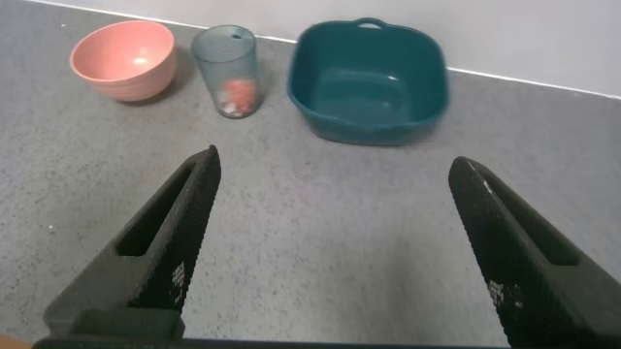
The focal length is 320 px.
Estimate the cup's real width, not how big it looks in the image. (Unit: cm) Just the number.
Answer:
7.4
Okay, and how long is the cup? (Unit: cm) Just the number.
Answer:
12.9
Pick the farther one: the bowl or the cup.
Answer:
bowl
